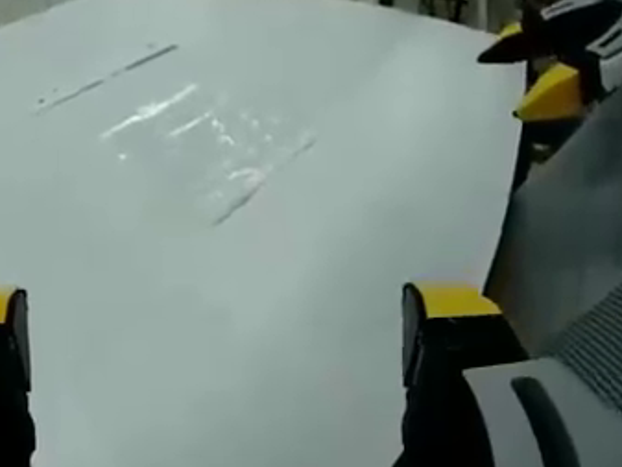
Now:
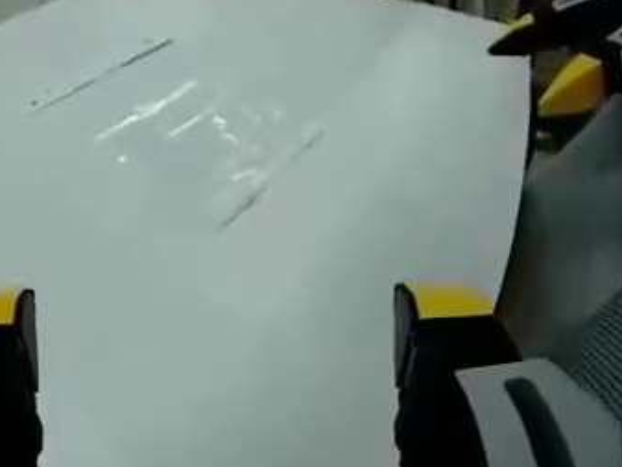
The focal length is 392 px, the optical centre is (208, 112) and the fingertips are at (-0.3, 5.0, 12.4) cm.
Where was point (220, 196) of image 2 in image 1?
[214, 195]
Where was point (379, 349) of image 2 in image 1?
[378, 352]
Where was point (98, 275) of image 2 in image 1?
[96, 266]
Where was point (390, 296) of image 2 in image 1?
[398, 295]
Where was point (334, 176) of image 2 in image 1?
[327, 179]
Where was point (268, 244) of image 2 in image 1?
[260, 241]
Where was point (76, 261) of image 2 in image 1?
[75, 252]
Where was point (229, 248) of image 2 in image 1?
[222, 243]
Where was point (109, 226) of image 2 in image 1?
[108, 220]
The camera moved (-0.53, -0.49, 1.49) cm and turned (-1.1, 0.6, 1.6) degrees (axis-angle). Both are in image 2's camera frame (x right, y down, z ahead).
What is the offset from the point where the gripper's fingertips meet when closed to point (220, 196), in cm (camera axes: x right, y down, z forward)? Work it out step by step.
In image 1: (214, 195)
Lens distortion: small
With the camera's turn undone = (214, 195) rotated by (1.1, -0.6, -1.6) degrees = (212, 187)
Shift in y = 187 - 196 = -9 px, too small to triangulate
Depth by eye: about 35.7 cm
Right of the camera: about 1.1 cm
Down from the camera: about 7.8 cm
Offset = (right, down, depth) - fingertips = (1.1, 7.8, 35.7) - (-0.3, 5.0, 12.4) = (1.4, 2.8, 23.3) cm
Between the fingers? no
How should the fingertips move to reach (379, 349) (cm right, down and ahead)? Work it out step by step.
In image 1: (378, 352)
Lens distortion: too large to triangulate
Depth by eye: about 21.0 cm
Right of the camera: about 11.5 cm
Down from the camera: about 16.0 cm
Offset = (right, down, depth) - fingertips = (11.5, 16.0, 21.0) - (-0.3, 5.0, 12.4) = (11.8, 11.0, 8.6) cm
Between the fingers? no
